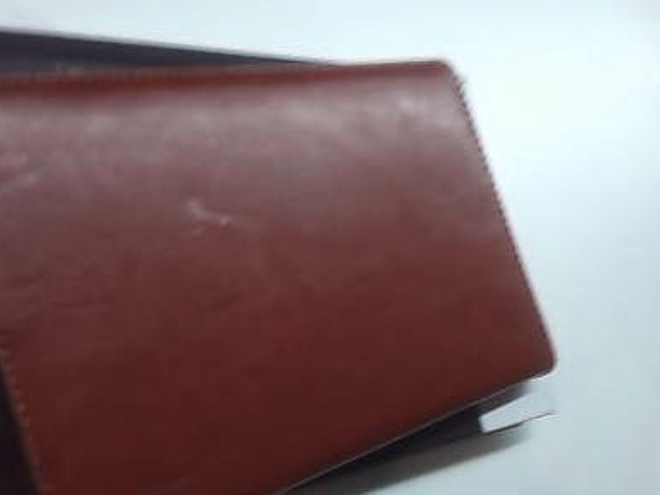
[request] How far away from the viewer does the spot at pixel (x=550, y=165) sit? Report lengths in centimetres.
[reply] 44.5 cm
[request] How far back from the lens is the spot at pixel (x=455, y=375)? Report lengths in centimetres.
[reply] 29.9 cm
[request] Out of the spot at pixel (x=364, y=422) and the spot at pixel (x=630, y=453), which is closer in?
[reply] the spot at pixel (x=364, y=422)
